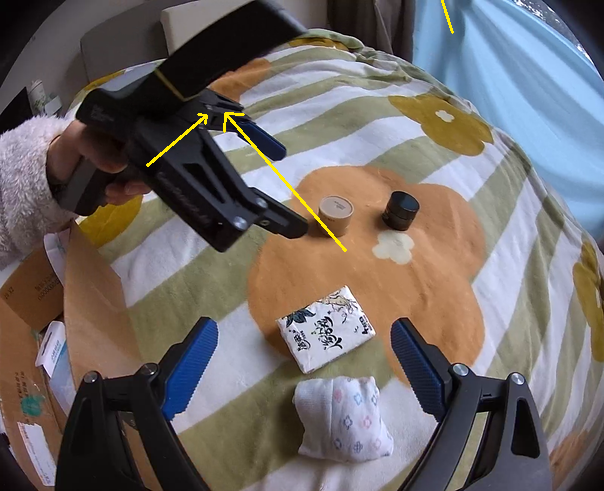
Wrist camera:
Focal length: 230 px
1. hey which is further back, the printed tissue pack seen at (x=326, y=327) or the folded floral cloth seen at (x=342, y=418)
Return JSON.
{"answer": "printed tissue pack"}
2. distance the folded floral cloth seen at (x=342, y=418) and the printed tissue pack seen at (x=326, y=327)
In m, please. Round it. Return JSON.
{"answer_m": 0.07}
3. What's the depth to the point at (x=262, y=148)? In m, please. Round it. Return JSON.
{"answer_m": 0.20}
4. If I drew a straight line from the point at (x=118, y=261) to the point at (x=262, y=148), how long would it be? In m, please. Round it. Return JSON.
{"answer_m": 0.21}
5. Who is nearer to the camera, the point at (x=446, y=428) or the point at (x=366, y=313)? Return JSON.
{"answer": "point at (x=446, y=428)"}
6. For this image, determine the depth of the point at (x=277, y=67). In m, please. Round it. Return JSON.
{"answer_m": 0.38}
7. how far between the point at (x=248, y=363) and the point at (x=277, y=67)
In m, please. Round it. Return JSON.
{"answer_m": 0.55}
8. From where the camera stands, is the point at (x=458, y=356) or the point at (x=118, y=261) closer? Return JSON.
{"answer": "point at (x=458, y=356)"}
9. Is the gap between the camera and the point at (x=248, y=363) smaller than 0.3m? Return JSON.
{"answer": true}
